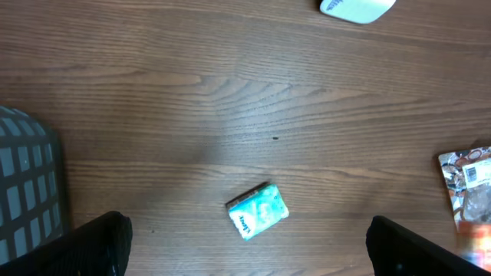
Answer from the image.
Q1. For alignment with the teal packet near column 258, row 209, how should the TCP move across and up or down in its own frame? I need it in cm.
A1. 1.5 centimeters to the right, then 16.5 centimeters down.

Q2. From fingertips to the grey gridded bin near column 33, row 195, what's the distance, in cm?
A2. 24.5 centimeters.

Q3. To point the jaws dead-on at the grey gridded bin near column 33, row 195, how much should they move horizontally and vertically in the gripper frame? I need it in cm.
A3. 20.2 centimeters to the left, then 7.8 centimeters down.

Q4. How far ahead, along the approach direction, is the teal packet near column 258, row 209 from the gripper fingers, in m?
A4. 0.193 meters.

